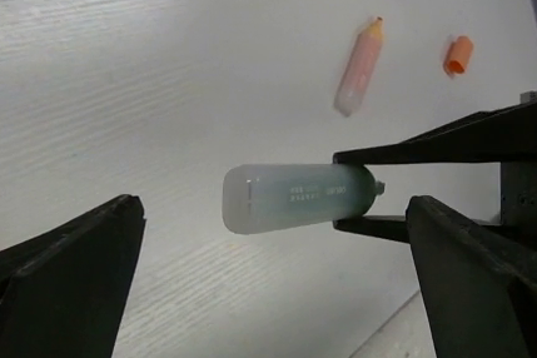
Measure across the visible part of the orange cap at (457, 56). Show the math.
Actual size ≈ 4.8 cm
Endpoints: (451, 75), (465, 35)
Apparent size = √((465 − 451)² + (75 − 35)²) = 42 px
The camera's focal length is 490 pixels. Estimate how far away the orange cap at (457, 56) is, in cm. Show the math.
Distance from the camera = focal length × actual size ÷ apparent size = 490 × 4.8 ÷ 42 = 56.0 cm
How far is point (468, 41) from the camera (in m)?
0.548
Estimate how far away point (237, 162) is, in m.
0.360
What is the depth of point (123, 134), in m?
0.308
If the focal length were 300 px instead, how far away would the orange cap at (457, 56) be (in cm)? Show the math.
Distance from the camera = focal length × actual size ÷ apparent size = 300 × 4.8 ÷ 42 = 34.3 cm
